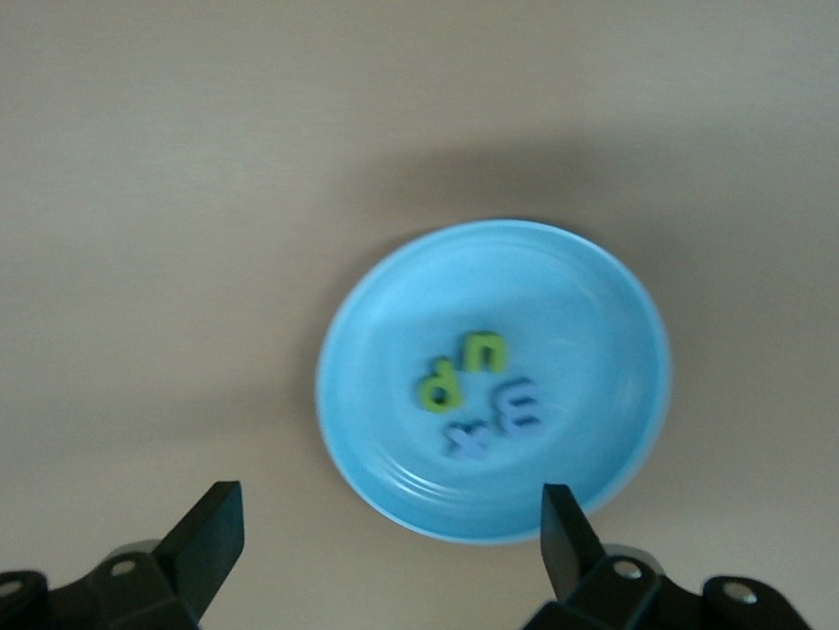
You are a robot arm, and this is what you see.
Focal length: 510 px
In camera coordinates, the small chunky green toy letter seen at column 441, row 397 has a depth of 12 inches.
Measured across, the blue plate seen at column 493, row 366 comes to 8 inches.
